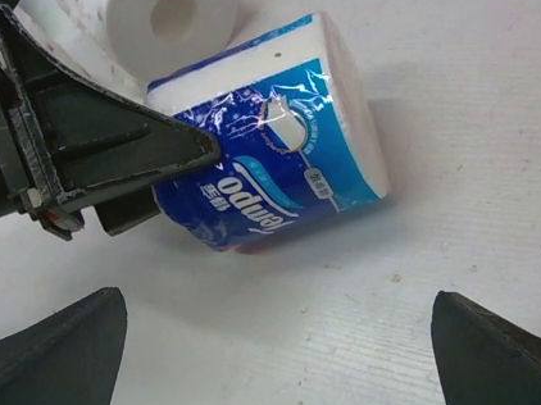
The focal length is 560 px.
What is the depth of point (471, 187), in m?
0.324
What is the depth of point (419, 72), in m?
0.370
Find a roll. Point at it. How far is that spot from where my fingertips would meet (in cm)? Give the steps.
Where the fingertips would meet: at (276, 302), depth ~ 14.9 cm
Roll: at (274, 171), depth ~ 27.8 cm
Ahead = object depth - fingertip depth = 27.8 - 14.9 = 12.9 cm
Right of the fingertips ~ -0.4 cm
Down from the fingertips ~ -4.9 cm
Straight-line distance = sqrt(ahead**2 + right**2 + down**2) = sqrt(12.9**2 + (-0.4)**2 + (-4.9)**2) = 13.8 cm
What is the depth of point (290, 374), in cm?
32.2
